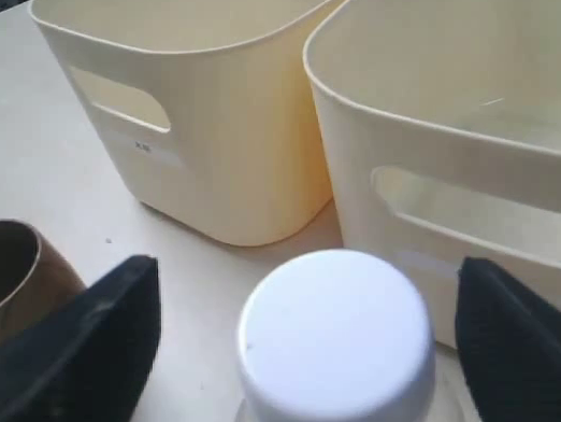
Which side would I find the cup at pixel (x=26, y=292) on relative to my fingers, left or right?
The cup at pixel (x=26, y=292)? left.

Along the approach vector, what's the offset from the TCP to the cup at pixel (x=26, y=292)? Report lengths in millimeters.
The cup at pixel (x=26, y=292) is 90 mm ahead.

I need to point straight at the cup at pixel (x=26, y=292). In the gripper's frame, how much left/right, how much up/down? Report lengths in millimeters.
It's 119 mm left and 61 mm down in the gripper's frame.

